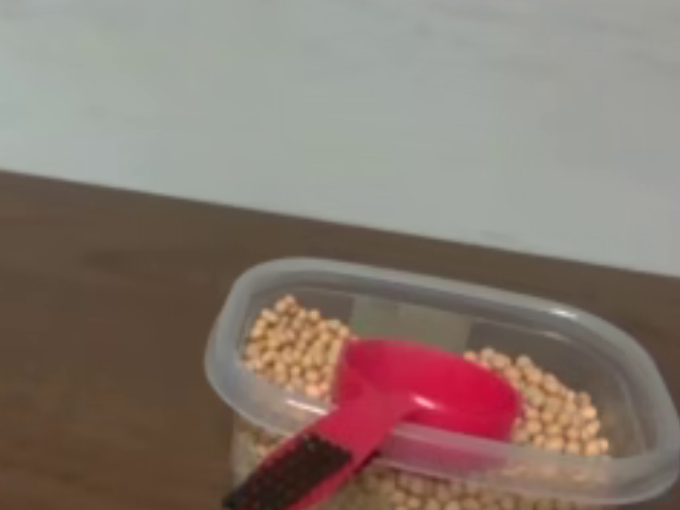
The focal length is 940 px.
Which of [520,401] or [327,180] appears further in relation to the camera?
[327,180]

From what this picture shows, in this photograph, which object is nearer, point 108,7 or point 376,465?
point 376,465

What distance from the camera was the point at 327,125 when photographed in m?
0.61

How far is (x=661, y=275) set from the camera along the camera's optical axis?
64.9 cm

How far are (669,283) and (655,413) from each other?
30.6 centimetres

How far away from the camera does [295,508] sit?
0.844 ft

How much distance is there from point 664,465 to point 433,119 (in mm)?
322

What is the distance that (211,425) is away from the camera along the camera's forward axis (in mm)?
410

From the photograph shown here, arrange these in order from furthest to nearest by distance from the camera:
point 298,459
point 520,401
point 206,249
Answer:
1. point 206,249
2. point 520,401
3. point 298,459

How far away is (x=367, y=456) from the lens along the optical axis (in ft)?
0.94

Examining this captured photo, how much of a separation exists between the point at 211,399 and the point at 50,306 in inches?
4.33

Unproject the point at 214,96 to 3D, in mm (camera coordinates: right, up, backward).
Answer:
(-80, 100, -599)

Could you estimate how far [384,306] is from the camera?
404mm

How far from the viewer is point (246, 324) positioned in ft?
1.17

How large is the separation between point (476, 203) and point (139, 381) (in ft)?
0.92

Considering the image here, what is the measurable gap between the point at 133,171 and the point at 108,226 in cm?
6.0

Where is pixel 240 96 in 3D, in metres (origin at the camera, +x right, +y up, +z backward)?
(-0.064, 0.099, -0.599)

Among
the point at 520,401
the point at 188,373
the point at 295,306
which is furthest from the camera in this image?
the point at 188,373

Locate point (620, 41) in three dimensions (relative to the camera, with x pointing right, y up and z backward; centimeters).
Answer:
(15.1, 11.9, -58.9)

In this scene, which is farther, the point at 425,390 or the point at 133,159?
the point at 133,159

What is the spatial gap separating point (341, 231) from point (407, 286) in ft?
0.73

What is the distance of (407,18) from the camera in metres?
0.58

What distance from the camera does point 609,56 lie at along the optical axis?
1.942 feet
